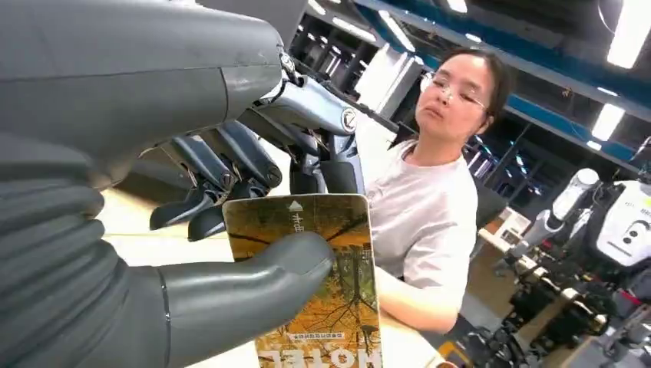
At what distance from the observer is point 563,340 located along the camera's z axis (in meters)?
1.821

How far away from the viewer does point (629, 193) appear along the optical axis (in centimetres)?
161.7

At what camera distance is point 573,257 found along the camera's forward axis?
72.19 inches

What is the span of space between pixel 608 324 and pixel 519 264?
472 mm

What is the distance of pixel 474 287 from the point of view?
9.073ft

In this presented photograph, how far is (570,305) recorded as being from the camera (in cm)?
177.1

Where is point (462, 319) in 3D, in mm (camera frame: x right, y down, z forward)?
(1161, 1117, 2787)

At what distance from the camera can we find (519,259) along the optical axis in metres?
1.933

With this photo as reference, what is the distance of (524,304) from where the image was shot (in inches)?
75.28

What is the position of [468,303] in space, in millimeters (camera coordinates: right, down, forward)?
(1219, 993, 2802)

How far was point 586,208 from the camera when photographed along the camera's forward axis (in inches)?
70.58

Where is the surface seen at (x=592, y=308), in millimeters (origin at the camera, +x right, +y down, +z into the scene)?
(1383, 631, 1707)

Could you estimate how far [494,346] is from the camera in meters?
2.095
